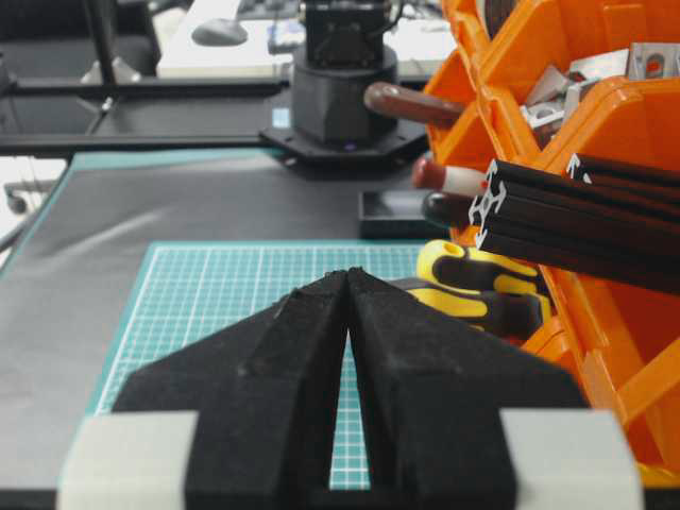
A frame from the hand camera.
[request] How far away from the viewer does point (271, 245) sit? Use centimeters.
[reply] 61.9 cm
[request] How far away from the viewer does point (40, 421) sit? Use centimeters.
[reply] 47.7 cm
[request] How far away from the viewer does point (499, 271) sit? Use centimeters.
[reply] 32.6 cm
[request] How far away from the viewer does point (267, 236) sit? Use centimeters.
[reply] 63.1 cm
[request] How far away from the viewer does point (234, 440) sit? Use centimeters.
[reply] 7.8 cm
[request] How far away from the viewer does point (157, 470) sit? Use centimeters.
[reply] 7.3 cm
